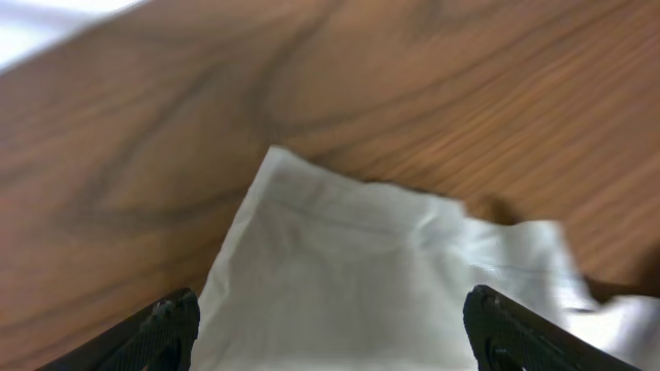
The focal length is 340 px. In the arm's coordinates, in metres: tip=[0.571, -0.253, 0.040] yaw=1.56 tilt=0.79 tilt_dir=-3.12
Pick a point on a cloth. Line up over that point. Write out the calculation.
Cloth: pixel (354, 261)
Spot straight below the gripper: (333, 303)
Offset right in the image ≈ 0.009 m
Offset up in the image ≈ 0.017 m
Image right, in the arm's axes = (cos(yaw), sin(yaw)) = (cos(1.56), sin(1.56)) = (0.011, 1.000)
Image up, in the arm's axes = (-sin(yaw), cos(yaw)) = (-1.000, 0.011)
Move = offset right × image right + offset up × image up = 0.009 × (0.011, 1.000) + 0.017 × (-1.000, 0.011) = (-0.017, 0.009) m
Target = tip + move = (0.571, -0.253) + (-0.017, 0.009) = (0.554, -0.244) m
Length of the move = √((-0.017)² + 0.009²) = 0.019 m
Lined up before the move (within 0.02 m)? 0.019 < 0.02, so yes
